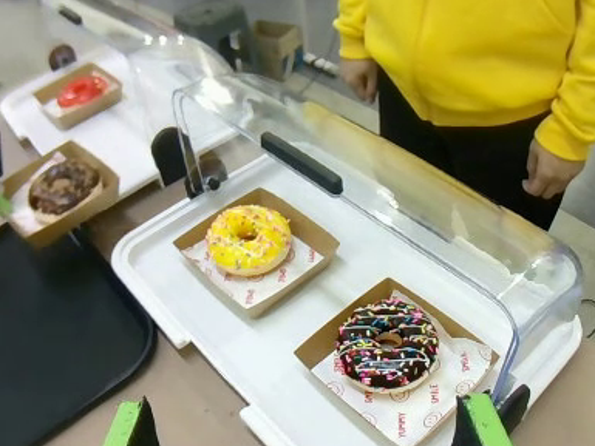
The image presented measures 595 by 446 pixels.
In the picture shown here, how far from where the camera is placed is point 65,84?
974 millimetres

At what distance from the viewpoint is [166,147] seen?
0.723 metres

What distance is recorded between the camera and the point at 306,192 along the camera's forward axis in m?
0.704

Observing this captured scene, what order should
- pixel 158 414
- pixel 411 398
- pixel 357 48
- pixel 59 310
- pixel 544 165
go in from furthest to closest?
pixel 357 48 > pixel 544 165 > pixel 59 310 > pixel 158 414 > pixel 411 398

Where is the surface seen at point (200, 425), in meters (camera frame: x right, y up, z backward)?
(-0.093, -0.187, -0.493)

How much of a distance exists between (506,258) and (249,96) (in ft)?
1.032

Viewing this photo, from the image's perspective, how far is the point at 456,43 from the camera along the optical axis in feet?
2.185

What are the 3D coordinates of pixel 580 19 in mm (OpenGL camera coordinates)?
(333, 247, -578)

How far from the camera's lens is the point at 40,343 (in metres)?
0.576

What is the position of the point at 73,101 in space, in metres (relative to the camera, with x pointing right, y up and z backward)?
(-0.384, 0.207, -0.889)

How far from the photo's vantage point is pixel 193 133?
66.9 cm

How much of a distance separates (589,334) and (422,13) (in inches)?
43.91

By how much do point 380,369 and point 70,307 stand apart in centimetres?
36.4

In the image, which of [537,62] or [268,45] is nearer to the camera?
[537,62]

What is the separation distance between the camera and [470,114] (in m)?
0.767

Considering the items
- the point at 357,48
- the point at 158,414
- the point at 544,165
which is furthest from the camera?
the point at 357,48

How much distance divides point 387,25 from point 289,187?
268 millimetres

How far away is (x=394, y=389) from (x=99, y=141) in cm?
60.9

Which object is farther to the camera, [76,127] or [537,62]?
[76,127]

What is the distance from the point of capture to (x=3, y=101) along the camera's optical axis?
3.139 feet

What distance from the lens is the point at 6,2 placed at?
3860mm

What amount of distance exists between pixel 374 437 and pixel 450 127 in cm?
52.5

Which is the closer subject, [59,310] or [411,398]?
[411,398]
